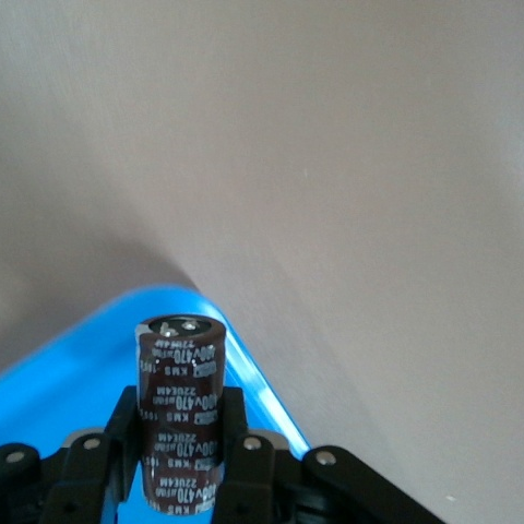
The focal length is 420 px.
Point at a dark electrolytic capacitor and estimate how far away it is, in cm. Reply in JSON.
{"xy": [179, 346], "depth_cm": 12.9}
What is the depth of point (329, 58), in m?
0.21
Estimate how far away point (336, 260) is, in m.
0.23
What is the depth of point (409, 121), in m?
0.23
